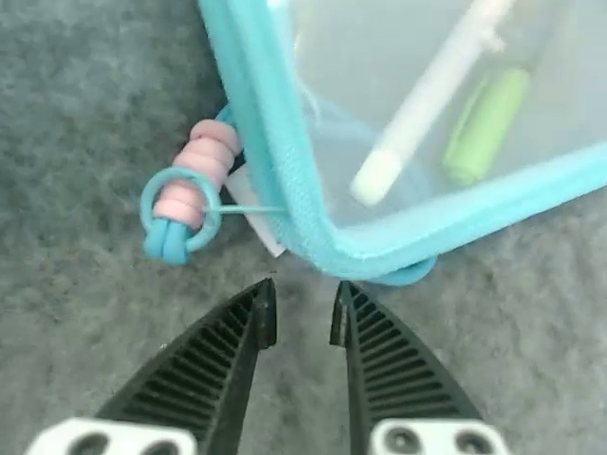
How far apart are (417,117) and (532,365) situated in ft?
0.352

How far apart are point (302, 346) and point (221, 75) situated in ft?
0.301

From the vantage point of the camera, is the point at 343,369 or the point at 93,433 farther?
the point at 343,369

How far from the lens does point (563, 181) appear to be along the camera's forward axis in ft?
0.462

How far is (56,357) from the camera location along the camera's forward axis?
0.431 feet

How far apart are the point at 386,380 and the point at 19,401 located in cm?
11.4

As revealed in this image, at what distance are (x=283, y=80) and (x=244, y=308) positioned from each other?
0.060 m

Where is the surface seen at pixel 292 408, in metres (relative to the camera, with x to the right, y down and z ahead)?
(-0.007, 0.063, 0.149)

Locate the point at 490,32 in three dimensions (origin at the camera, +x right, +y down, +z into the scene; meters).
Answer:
(0.063, -0.070, 0.153)

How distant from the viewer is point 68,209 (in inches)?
5.07

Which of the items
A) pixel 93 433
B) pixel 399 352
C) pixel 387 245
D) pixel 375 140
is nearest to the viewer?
pixel 93 433

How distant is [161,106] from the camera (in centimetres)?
13.2

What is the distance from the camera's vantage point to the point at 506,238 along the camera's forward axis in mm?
163

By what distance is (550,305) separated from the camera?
0.554ft

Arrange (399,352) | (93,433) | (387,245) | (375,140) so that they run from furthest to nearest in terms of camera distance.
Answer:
(375,140)
(387,245)
(399,352)
(93,433)

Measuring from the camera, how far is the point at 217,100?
13.5 cm

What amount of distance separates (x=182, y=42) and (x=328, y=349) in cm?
11.1

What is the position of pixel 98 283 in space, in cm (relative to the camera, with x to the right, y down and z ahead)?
(-6.6, 1.7, 13.2)

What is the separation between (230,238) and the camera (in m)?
0.140

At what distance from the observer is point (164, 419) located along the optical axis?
0.260 feet

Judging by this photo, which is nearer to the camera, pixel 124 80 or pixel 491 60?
pixel 124 80

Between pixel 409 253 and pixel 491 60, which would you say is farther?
pixel 491 60

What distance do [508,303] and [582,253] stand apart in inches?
1.48
